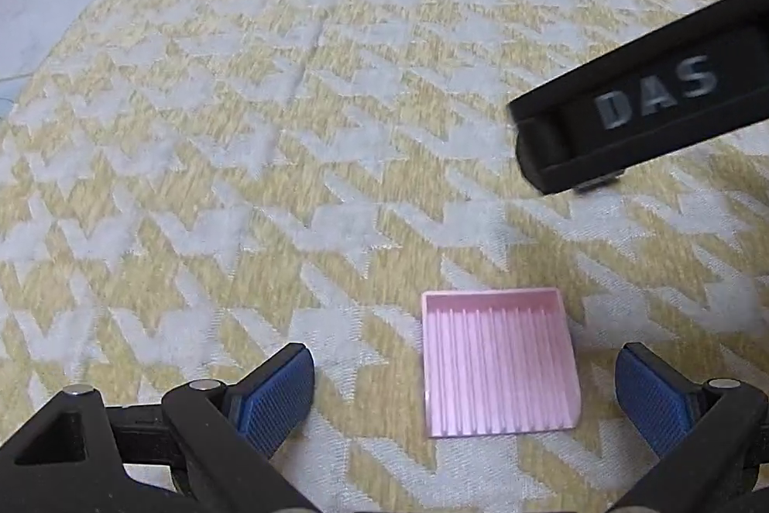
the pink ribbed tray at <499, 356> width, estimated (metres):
0.044
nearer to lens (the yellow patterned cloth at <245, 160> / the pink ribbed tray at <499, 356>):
pink ribbed tray
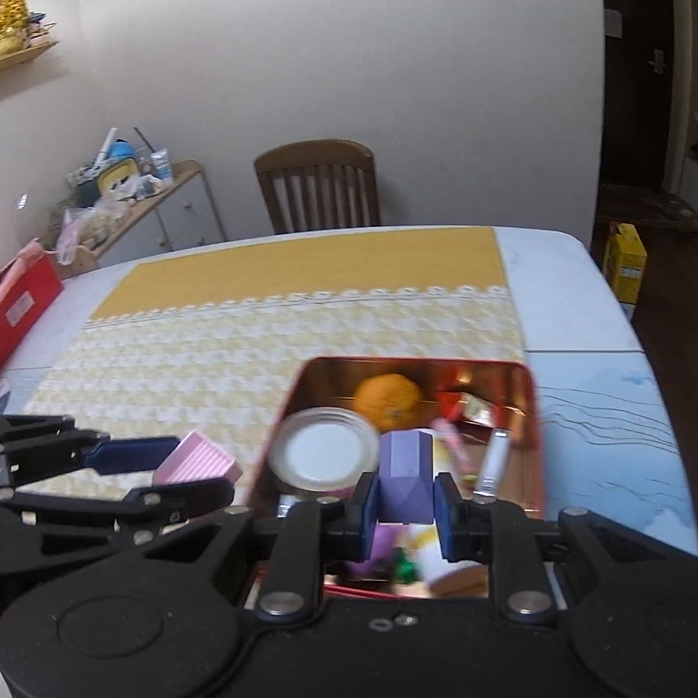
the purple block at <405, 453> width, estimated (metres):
0.018
